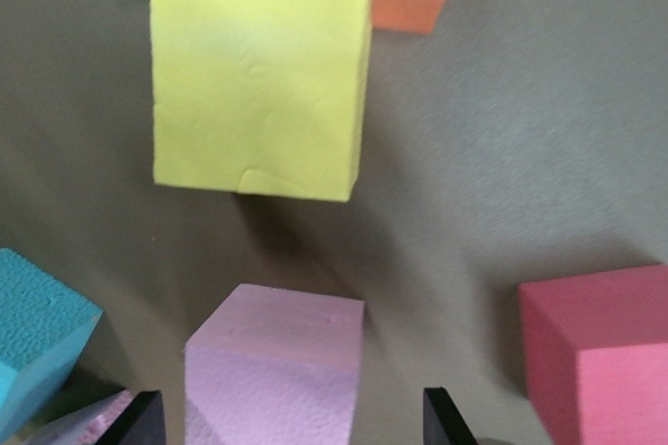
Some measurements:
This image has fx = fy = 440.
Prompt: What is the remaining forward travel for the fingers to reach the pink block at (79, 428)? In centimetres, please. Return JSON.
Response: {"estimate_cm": 3.3}

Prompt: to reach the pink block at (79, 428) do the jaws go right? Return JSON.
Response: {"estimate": false}

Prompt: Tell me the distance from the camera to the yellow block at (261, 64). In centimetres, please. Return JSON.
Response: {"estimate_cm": 12.6}

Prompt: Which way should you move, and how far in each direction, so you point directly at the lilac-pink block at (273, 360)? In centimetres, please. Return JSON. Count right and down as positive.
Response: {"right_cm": -0.5, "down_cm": -2.3}

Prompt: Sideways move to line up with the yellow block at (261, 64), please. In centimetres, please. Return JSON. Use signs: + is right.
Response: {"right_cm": -0.7}

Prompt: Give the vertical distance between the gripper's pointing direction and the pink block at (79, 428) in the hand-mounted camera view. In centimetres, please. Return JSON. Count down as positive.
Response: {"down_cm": 3.3}

